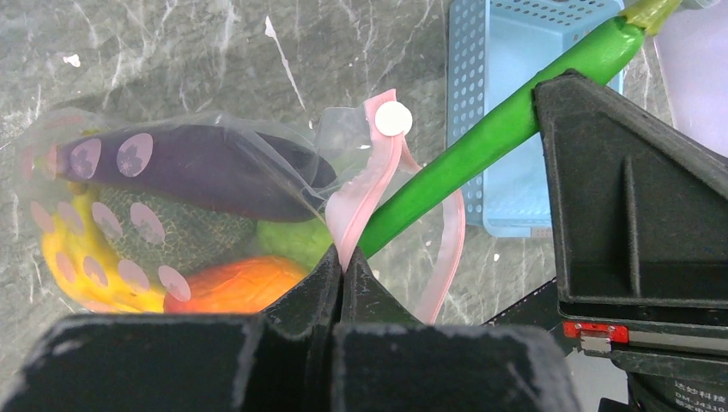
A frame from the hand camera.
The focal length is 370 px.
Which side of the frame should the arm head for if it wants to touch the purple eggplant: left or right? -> left
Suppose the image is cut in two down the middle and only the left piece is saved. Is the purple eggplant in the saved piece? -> yes
